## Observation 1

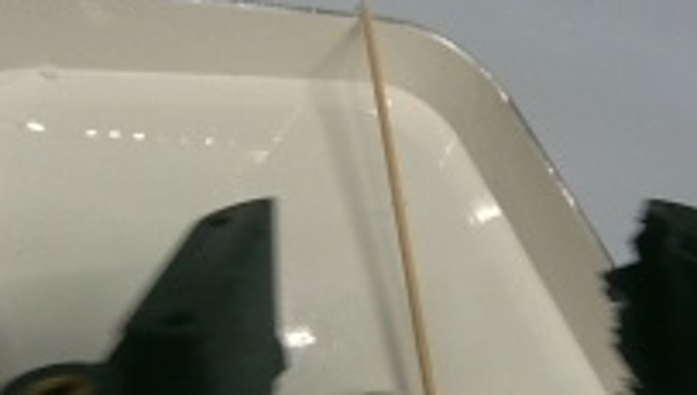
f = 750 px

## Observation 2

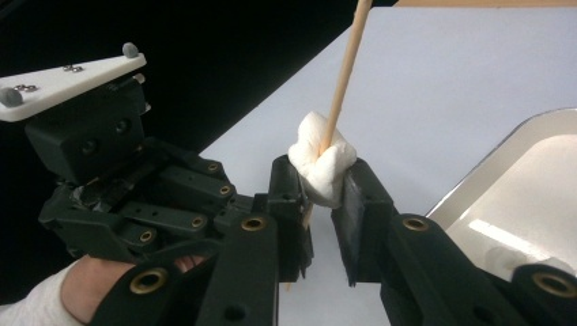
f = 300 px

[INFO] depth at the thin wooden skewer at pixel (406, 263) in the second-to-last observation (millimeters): 176
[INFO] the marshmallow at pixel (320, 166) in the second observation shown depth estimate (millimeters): 92
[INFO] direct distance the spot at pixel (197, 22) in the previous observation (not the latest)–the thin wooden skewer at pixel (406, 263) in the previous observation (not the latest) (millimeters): 74
